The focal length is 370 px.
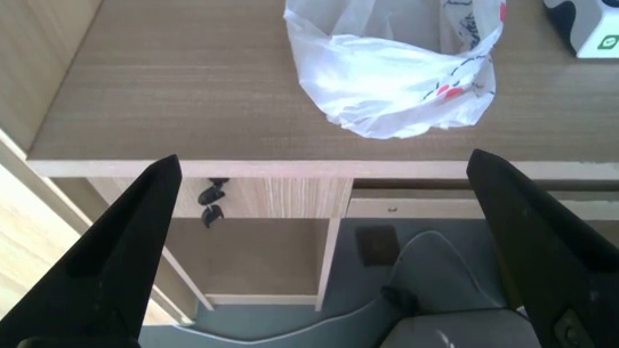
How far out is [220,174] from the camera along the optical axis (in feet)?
1.197

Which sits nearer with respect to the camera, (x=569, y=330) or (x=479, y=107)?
(x=569, y=330)

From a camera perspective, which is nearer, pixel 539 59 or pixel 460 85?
pixel 460 85

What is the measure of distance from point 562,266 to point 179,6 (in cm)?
52.1

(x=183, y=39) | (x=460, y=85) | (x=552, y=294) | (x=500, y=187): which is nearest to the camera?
(x=552, y=294)

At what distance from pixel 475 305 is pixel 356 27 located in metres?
0.819

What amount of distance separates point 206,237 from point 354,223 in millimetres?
426

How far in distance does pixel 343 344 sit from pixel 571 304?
912mm

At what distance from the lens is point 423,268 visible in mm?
1015

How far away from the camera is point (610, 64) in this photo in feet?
1.505

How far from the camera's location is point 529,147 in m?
0.380

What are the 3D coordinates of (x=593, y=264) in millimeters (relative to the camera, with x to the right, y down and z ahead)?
(62, 20, 85)

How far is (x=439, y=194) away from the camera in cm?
46.1

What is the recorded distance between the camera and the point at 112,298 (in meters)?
0.082

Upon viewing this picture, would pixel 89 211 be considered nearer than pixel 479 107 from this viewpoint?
No

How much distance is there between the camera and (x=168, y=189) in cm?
11.5

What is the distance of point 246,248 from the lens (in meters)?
0.925

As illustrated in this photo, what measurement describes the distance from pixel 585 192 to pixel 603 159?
101 mm

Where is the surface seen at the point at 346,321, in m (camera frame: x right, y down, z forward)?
(0.091, 0.368, 0.939)

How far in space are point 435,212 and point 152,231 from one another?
43.4cm

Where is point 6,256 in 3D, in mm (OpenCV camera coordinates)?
(-421, 114, 496)

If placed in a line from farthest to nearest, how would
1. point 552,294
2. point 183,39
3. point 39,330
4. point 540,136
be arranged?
point 183,39 → point 540,136 → point 552,294 → point 39,330

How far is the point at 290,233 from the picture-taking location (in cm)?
95.4
